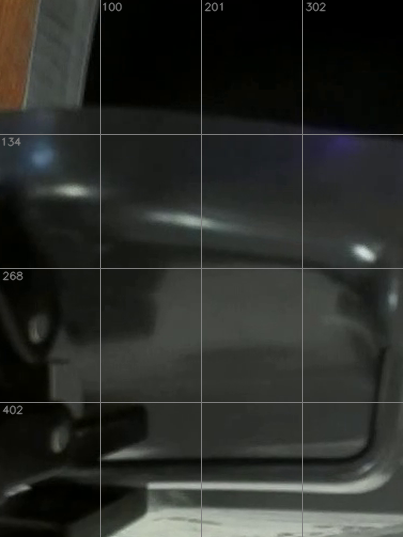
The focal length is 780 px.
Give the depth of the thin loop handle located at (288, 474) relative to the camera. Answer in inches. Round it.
5
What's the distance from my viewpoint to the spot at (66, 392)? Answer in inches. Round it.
5
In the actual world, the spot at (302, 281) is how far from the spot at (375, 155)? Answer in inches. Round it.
1
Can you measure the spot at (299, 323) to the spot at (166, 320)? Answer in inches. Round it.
1
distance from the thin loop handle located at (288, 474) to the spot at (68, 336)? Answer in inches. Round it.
2
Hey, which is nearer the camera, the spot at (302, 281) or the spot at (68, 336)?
spot at (302, 281)
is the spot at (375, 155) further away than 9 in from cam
No.
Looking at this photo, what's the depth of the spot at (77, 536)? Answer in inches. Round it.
5
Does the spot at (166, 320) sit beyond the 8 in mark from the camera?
No.
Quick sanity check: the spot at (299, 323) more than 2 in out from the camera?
Yes.
